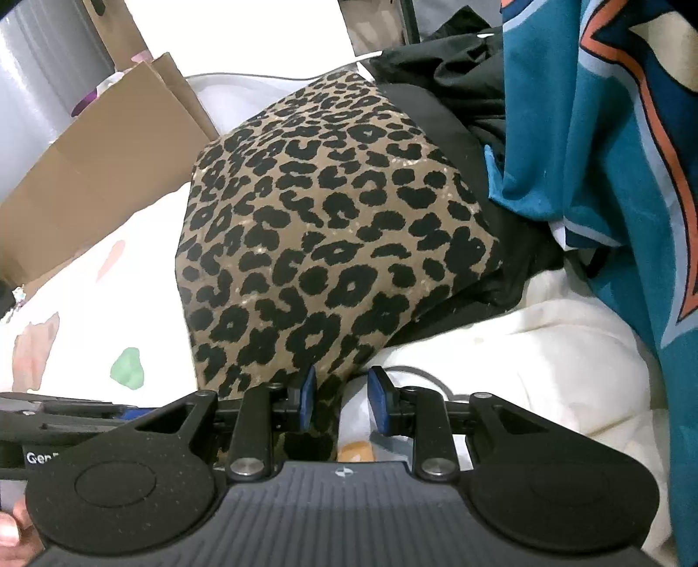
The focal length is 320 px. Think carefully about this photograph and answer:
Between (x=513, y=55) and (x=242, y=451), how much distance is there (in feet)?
0.704

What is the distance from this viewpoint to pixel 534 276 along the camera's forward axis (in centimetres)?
18.1

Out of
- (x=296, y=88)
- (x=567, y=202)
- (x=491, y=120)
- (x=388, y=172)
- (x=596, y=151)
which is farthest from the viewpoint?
(x=296, y=88)

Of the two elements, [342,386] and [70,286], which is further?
[70,286]

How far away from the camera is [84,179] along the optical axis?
0.378 meters

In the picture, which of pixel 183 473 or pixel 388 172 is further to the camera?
pixel 388 172

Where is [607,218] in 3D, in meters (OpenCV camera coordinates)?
(0.141, -0.041, 0.132)

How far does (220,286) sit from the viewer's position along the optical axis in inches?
7.45

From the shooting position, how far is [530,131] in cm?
15.0

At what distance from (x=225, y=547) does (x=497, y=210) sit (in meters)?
0.216

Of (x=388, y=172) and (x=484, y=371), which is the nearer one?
(x=484, y=371)

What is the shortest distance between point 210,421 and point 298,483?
4.2cm

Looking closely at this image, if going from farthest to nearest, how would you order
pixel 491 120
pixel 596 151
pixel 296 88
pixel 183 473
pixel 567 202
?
pixel 296 88 > pixel 491 120 > pixel 567 202 > pixel 596 151 > pixel 183 473

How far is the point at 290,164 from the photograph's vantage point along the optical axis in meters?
0.215

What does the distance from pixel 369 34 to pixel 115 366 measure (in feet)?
2.159

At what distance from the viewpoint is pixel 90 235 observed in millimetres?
477

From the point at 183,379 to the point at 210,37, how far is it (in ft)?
1.230

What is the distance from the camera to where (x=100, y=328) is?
28.1cm

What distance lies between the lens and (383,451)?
5.92 inches

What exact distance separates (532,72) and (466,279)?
12.4cm

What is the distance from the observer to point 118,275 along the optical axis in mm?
333

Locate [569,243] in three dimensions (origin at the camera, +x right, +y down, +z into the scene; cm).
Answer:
(13.0, -3.0, 15.7)

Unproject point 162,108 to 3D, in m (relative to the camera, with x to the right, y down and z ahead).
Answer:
(-0.226, -0.229, 0.306)
